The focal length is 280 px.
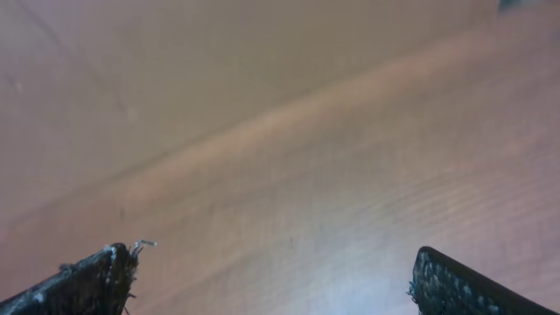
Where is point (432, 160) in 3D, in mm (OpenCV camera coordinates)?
(209, 6, 380)

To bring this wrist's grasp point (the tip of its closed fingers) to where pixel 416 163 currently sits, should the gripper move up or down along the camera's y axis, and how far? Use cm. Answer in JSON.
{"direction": "up", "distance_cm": 2.5}

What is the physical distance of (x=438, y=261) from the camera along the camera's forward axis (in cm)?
8.1

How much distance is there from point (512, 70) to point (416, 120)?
0.16 meters

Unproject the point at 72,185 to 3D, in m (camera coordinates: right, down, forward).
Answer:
(-0.408, 0.059, 0.558)

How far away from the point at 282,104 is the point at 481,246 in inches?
14.62

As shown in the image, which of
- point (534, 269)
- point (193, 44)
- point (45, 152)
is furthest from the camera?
point (45, 152)

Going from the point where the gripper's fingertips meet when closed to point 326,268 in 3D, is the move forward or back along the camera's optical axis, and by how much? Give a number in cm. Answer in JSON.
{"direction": "forward", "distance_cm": 24.7}

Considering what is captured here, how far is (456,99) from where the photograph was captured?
425mm

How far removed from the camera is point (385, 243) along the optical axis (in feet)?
1.11

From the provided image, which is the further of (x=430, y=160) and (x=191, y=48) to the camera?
(x=191, y=48)

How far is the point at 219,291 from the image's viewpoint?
1.200 feet

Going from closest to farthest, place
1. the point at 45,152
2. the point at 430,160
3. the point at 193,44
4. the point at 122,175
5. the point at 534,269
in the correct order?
1. the point at 534,269
2. the point at 430,160
3. the point at 193,44
4. the point at 45,152
5. the point at 122,175

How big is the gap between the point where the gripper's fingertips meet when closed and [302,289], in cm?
27.3

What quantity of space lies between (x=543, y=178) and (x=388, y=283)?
0.22 metres

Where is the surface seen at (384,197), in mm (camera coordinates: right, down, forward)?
(140, 54, 371)

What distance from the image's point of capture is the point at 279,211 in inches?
16.06

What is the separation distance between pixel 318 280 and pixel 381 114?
0.27 meters

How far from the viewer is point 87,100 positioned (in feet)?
1.46

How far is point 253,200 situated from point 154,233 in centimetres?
17.3

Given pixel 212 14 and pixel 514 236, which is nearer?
pixel 514 236

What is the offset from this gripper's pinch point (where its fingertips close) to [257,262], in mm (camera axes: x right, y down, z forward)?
(-26, 105, 279)

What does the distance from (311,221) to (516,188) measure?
0.800 ft

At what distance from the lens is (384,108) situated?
0.46 m

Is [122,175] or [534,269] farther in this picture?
[122,175]

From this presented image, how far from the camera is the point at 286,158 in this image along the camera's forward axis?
461 mm

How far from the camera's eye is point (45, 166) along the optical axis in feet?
1.68
